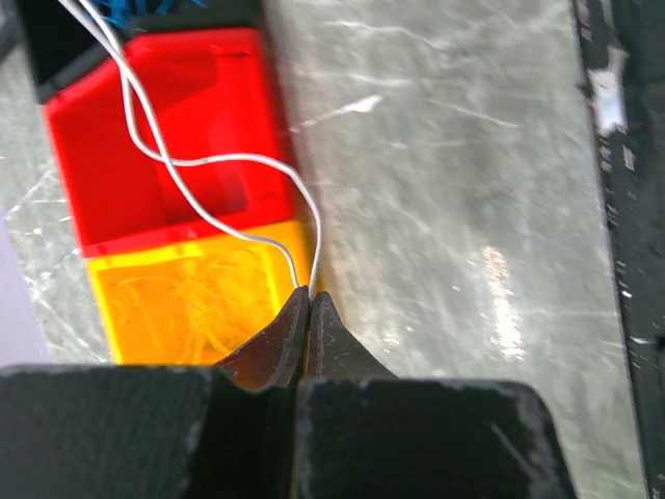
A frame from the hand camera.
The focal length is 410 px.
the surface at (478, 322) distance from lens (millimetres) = 247
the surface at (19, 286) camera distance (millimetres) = 584
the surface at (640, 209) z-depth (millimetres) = 191
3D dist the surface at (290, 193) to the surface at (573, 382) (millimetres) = 202
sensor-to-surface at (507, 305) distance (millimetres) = 235
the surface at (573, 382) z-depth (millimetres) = 226
